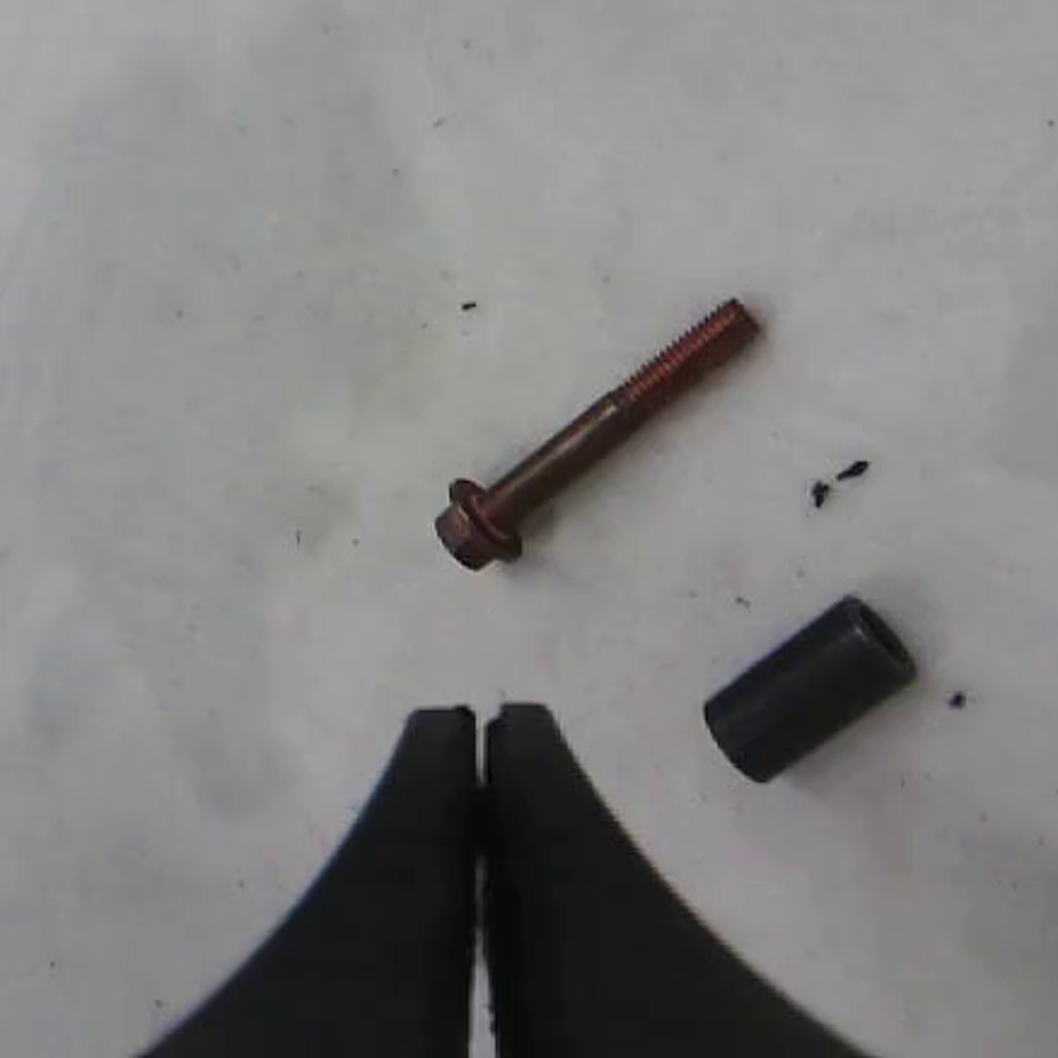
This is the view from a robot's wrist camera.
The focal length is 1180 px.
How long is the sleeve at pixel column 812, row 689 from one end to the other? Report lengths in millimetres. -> That's around 35 mm.
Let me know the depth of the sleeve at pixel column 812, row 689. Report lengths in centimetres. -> About 19.7 cm from the camera.
